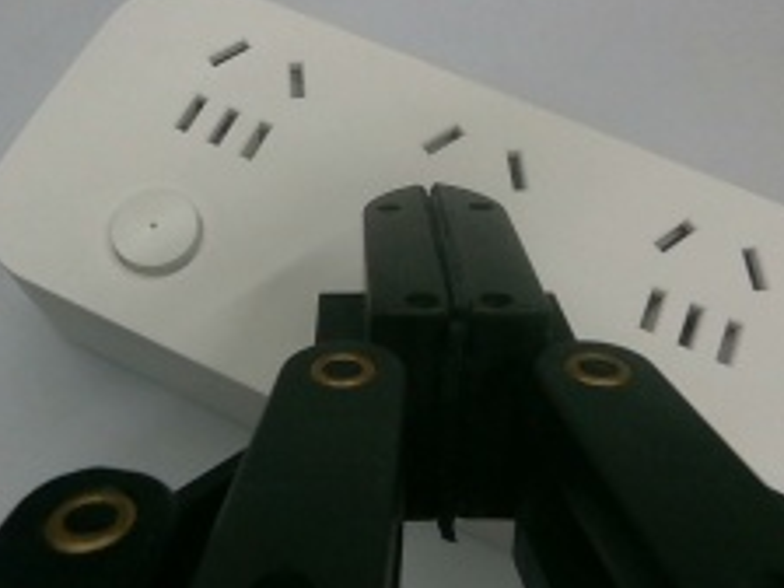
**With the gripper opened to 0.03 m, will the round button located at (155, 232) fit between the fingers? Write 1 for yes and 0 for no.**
1

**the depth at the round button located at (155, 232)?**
123 mm

